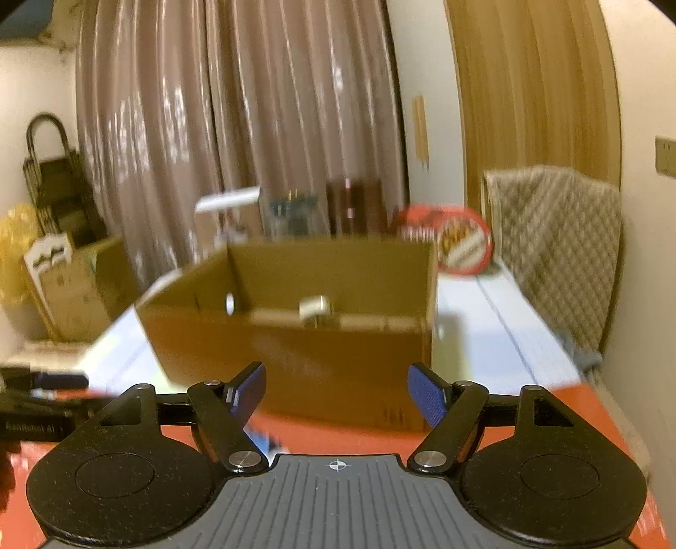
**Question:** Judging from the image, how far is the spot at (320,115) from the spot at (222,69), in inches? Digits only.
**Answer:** 21.5

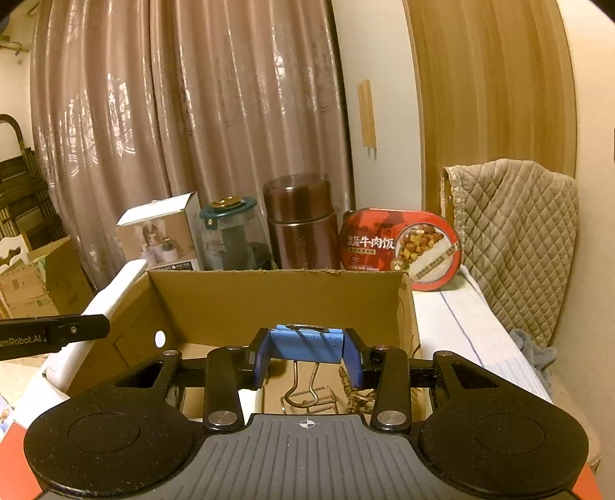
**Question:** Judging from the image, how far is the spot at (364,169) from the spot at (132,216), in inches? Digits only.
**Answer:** 32.9

